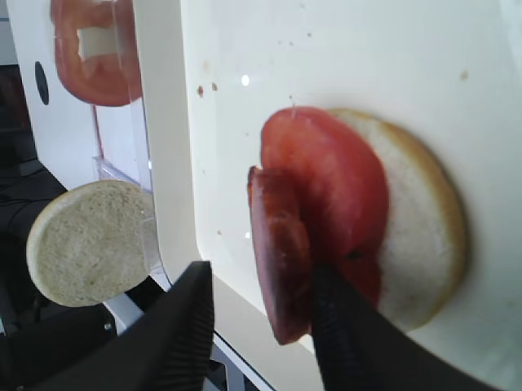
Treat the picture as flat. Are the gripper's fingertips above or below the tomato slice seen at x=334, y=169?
The gripper's fingertips appear below the tomato slice seen at x=334, y=169 in the picture.

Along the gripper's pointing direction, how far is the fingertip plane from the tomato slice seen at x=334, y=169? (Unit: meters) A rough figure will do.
About 0.02 meters, forward only.

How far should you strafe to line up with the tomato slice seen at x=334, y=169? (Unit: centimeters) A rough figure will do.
From here, 2 centimeters right.

